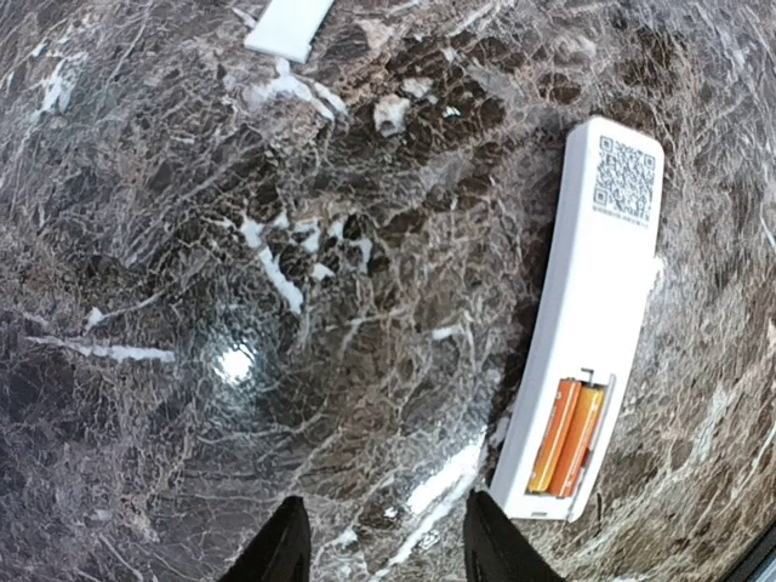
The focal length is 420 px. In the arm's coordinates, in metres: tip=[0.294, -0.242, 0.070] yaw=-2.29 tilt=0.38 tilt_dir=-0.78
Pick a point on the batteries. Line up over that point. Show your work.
Batteries: at (568, 435)
Going straight down, the gripper lands at: (382, 431)
Error right in the image ~ 0.065 m
Error up in the image ~ 0.000 m
Image right, in the arm's axes = (cos(yaw), sin(yaw)) = (cos(-2.29), sin(-2.29)) = (-0.659, -0.752)
Image up, in the arm's axes = (-sin(yaw), cos(yaw)) = (0.752, -0.659)
Move = error right * image right + error up * image up = 0.065 * (-0.659, -0.752) + 0.000 * (0.752, -0.659) = (-0.043, -0.049) m
Target = tip + move = (0.294, -0.242) + (-0.043, -0.049) = (0.251, -0.291) m
Length of the move = sqrt((-0.043)**2 + (-0.049)**2) = 0.065 m
Lined up before the move (within 0.02 m)? 0.065 >= 0.02, so no
